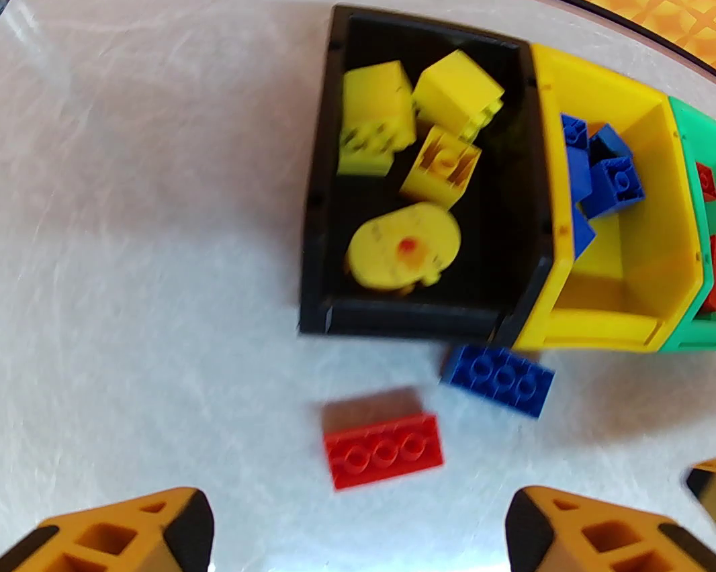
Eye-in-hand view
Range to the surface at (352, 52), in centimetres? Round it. Approx. 24 cm.
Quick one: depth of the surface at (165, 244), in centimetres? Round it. Approx. 26 cm.
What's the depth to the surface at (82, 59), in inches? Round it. Approx. 11 in.
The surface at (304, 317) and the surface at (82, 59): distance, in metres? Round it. Approx. 0.29 m.
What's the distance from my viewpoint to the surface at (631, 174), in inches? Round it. Approx. 10 in.
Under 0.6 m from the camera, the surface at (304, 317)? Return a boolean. True
